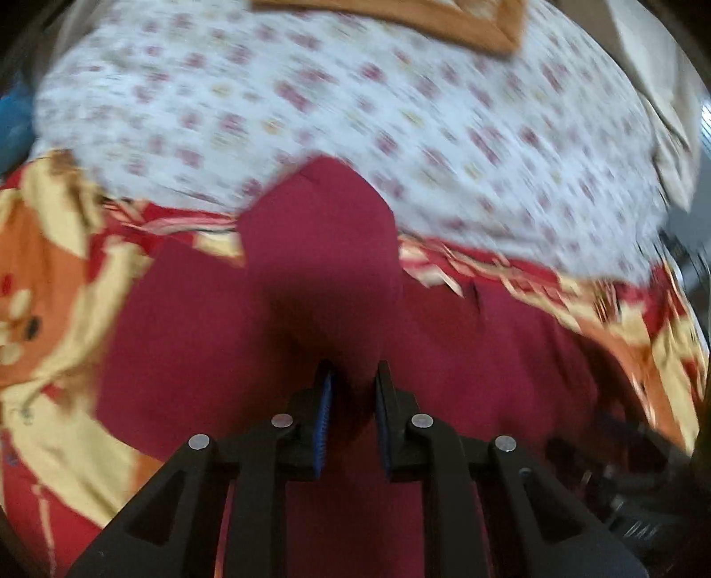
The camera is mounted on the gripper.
Of the two, the point at 513,261 and the point at 351,83, which is closest to the camera?
Answer:
The point at 351,83
Estimate the true distance between the point at 256,438 and the point at 412,230.
Answer:
305 millimeters
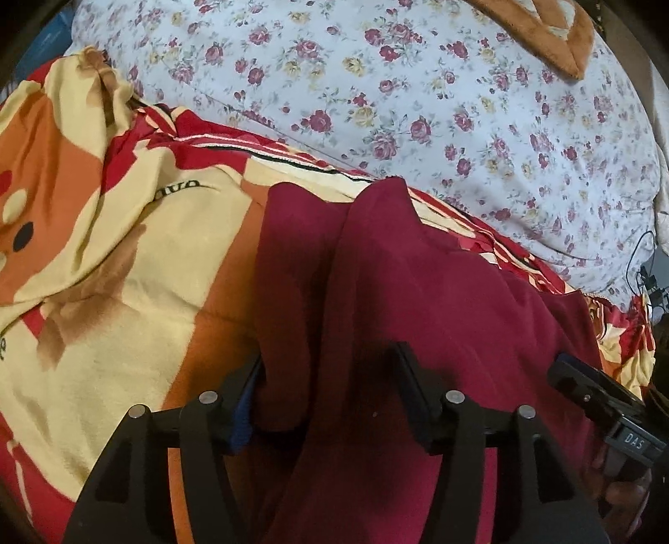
Of the two, the point at 366,499 and the point at 152,371, which is closest to the camera?
Answer:
The point at 366,499
Estimate the true distance between the point at 234,196 and the point at 169,322.
Answer:
119 millimeters
